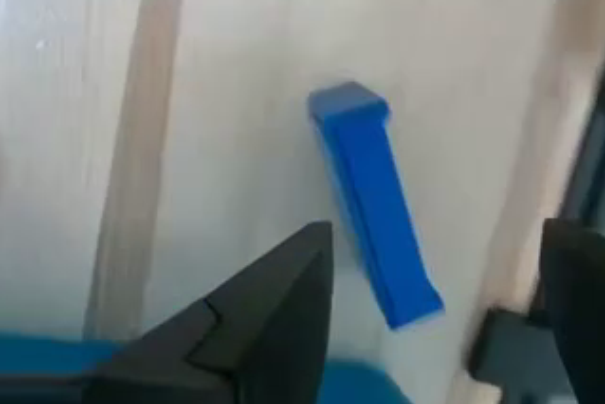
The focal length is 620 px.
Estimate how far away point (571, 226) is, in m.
0.10
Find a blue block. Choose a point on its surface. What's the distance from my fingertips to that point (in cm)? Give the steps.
Where the fingertips would meet: at (445, 248), depth ≈ 11.0 cm
Blue block: at (349, 112), depth ≈ 15.0 cm
Ahead = object depth - fingertip depth = 15.0 - 11.0 = 4.0 cm
Right of the fingertips ≈ -2.0 cm
Down from the fingertips ≈ -2.6 cm
Distance = sqrt(ahead^2 + right^2 + down^2) = sqrt(4.0^2 + (-2.0)^2 + (-2.6)^2) = 5.2 cm
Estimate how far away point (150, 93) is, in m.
0.17
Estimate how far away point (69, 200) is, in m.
0.17
